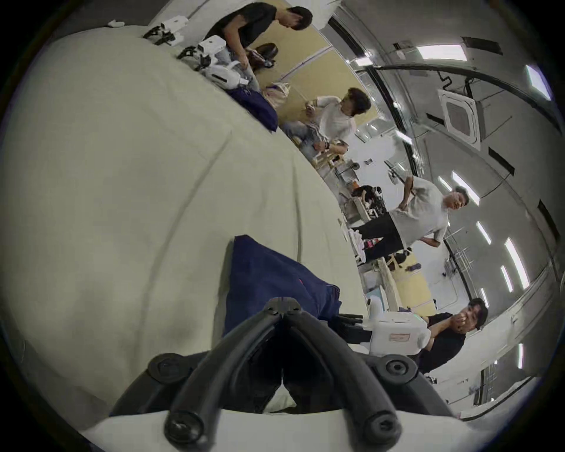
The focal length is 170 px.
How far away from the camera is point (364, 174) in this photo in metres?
7.234

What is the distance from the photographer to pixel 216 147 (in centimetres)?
33.0

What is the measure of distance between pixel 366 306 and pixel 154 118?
1018 millimetres

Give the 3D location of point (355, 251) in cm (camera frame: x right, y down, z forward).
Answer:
(53.5, 17.9, 114.8)

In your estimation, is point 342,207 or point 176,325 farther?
point 342,207

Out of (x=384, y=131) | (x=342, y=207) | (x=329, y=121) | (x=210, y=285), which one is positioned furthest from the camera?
(x=384, y=131)

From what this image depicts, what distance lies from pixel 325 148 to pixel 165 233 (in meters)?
1.456

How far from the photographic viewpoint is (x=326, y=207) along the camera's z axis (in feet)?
2.781

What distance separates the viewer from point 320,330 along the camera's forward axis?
0.069 metres

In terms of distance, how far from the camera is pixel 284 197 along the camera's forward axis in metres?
0.483

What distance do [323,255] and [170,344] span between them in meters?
0.474

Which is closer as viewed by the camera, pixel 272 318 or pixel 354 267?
pixel 272 318

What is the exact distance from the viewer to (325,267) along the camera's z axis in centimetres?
49.9

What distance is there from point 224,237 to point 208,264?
2.15 inches

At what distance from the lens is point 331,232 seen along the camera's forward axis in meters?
0.716

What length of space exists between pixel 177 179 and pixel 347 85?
80.91 inches

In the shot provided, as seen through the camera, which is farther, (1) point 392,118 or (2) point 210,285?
(1) point 392,118

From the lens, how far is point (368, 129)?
240.34 inches

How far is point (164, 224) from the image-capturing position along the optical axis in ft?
0.579

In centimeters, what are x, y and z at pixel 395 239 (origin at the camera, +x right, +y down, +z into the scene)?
(108.0, 12.1, 137.1)

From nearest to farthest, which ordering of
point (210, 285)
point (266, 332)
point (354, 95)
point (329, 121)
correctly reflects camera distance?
point (266, 332)
point (210, 285)
point (354, 95)
point (329, 121)

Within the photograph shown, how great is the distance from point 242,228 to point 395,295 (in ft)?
10.542

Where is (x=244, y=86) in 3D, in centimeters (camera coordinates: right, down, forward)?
(-18.2, -66.7, 59.5)
